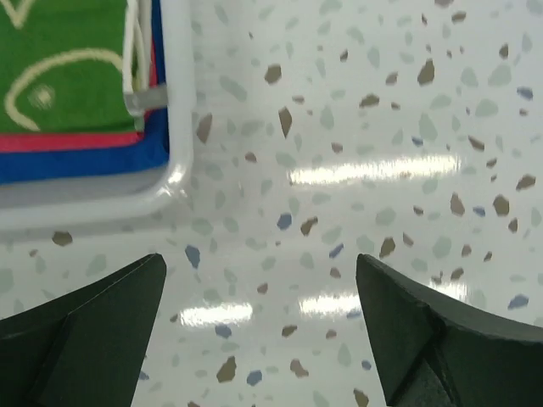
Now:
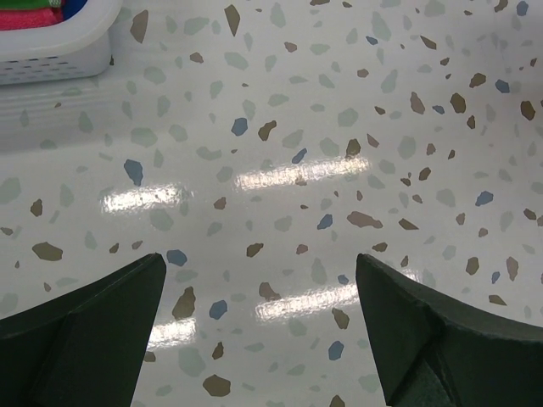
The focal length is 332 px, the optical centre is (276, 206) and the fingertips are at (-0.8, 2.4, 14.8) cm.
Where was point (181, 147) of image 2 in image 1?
[233, 237]
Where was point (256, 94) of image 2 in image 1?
[301, 192]
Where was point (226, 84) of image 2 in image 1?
[275, 182]
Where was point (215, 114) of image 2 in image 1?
[263, 209]
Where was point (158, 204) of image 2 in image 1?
[210, 285]
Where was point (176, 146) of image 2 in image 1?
[228, 236]
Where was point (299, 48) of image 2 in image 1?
[345, 149]
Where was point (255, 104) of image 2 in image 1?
[300, 201]
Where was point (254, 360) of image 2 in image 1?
out of view
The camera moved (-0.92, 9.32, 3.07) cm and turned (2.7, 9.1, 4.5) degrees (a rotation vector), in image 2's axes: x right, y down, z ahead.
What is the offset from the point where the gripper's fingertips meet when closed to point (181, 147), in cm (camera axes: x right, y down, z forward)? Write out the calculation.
Same point in image 1: (233, 237)
Lens distortion: small
Without the rotation = (233, 237) rotated by (-2.7, -9.1, -4.5) degrees = (181, 260)
Shift in y = 260 - 147 = 113 px
Pixels from centre = 260 - 206 = 54 px
Depth = (focal length * move down - pixels from centre * move ahead) / shift = (332 * 9.32 - 54 * 3.07) / 113 = (3094.24 - 165.78) / 113 = 2928.46 / 113 = 25.9 cm
Right of the camera = (x - centre x) * depth / focal length = (181 - 276) * 25.9 / 332 = -7.4 cm
Down from the camera = (y - centre y) * depth / focal length = (147 - 206) * 25.9 / 332 = -4.6 cm
Offset = (right, down, depth) - fingertips = (-7.4, -4.6, 25.9) - (-0.8, 2.4, 14.8) = (-6.6, -7.0, 11.1) cm
Would the fingertips close on that exact spot? no
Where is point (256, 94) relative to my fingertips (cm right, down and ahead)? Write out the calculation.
Same point in image 1: (301, 192)
Lens distortion: small
Without the rotation = (301, 192) rotated by (-2.7, -9.1, -4.5) degrees = (248, 208)
Shift in y = 208 - 94 = 114 px
Pixels from centre = 208 - 206 = 2 px
Depth = (focal length * move down - pixels from centre * move ahead) / shift = (332 * 9.32 - 2 * 3.07) / 114 = (3094.24 - 6.14) / 114 = 3088.1 / 114 = 27.1 cm
Right of the camera = (x - centre x) * depth / focal length = (256 - 276) * 27.1 / 332 = -1.6 cm
Down from the camera = (y - centre y) * depth / focal length = (94 - 206) * 27.1 / 332 = -9.1 cm
Offset = (right, down, depth) - fingertips = (-1.6, -9.1, 27.1) - (-0.8, 2.4, 14.8) = (-0.8, -11.5, 12.3) cm
Would the fingertips close on that exact spot? no
